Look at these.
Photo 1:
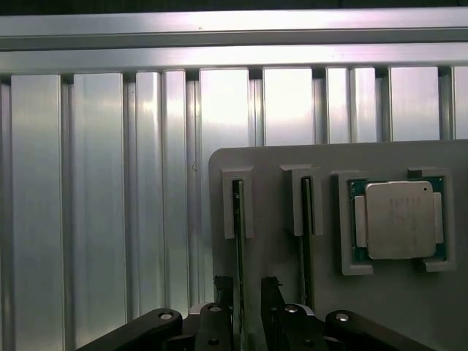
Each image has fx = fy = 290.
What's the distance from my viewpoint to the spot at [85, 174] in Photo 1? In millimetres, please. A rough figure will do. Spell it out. one hundred eighty-three millimetres
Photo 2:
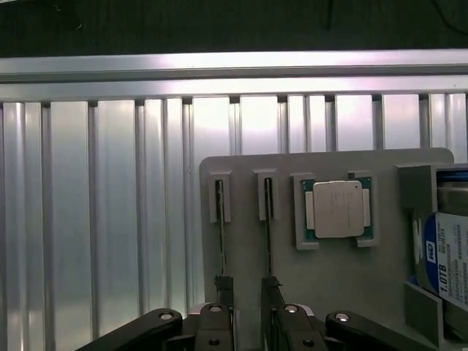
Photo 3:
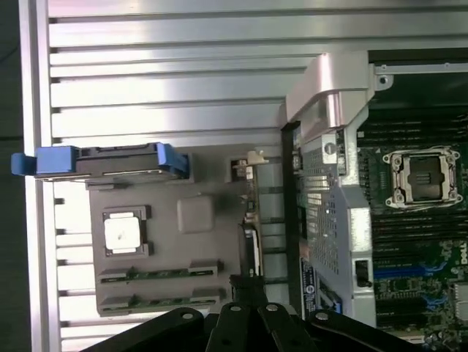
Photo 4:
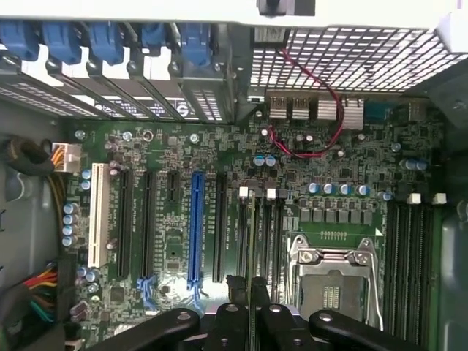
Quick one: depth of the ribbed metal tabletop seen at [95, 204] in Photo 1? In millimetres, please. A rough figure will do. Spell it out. one hundred eighty-two millimetres
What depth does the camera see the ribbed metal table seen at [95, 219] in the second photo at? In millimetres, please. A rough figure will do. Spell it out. two hundred forty-one millimetres
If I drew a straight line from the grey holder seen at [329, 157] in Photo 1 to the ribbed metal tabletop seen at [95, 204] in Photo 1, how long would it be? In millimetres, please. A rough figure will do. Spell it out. one hundred forty-nine millimetres
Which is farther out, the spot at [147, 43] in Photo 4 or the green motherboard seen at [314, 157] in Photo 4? the green motherboard seen at [314, 157] in Photo 4
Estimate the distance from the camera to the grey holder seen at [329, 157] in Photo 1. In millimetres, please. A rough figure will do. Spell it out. one hundred seventy-three millimetres
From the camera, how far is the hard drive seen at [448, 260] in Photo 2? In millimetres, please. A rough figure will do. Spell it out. one hundred eighty-eight millimetres
